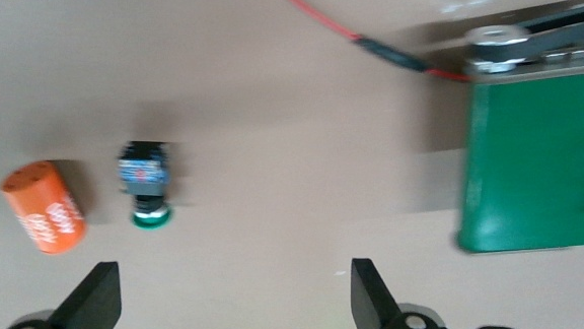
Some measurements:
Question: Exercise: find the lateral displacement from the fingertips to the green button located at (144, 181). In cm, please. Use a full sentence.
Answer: The off-center distance of the green button located at (144, 181) from the gripper centerline is 9.2 cm to the left.

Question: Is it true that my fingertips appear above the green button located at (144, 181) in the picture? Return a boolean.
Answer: False.

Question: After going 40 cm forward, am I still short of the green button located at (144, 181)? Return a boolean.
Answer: False

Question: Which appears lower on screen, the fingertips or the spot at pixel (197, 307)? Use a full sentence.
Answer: The spot at pixel (197, 307) is lower in the photo.

